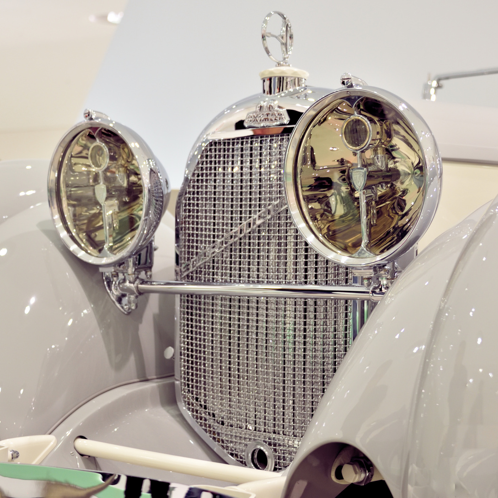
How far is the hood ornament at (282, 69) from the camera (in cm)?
187.7
